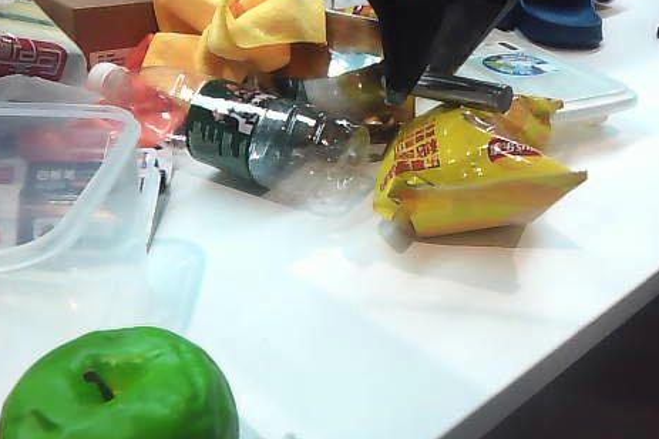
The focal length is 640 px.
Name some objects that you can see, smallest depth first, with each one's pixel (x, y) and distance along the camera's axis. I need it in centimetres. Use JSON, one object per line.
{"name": "yellow snack bag", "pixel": [449, 170], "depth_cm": 38.2}
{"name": "clear plastic bottle", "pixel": [298, 151], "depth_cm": 44.3}
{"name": "white plastic lid", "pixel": [96, 77], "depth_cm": 46.6}
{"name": "yellow snack bag", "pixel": [527, 121], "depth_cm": 46.8}
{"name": "clear plastic container", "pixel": [588, 96], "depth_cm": 55.2}

